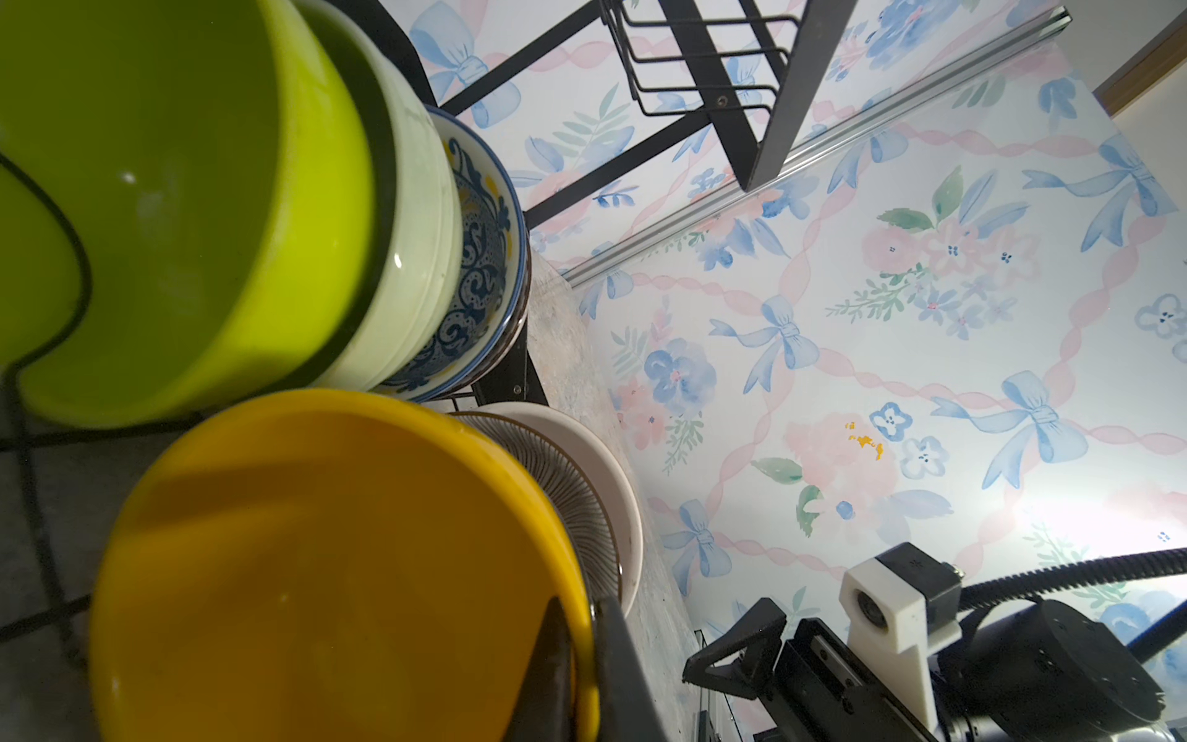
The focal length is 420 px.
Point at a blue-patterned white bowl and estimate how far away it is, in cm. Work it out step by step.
Pixel: (492, 284)
Endpoints: (445, 392), (486, 145)
Apparent size = √((486 − 445)² + (392 − 145)²) = 250 px
True size ≈ 9.3 cm
Depth = focal length × true size ÷ apparent size = 420 × 9.3 ÷ 250 = 15.6 cm
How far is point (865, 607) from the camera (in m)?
0.222
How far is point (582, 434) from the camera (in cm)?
17.8
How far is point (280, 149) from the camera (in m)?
0.075
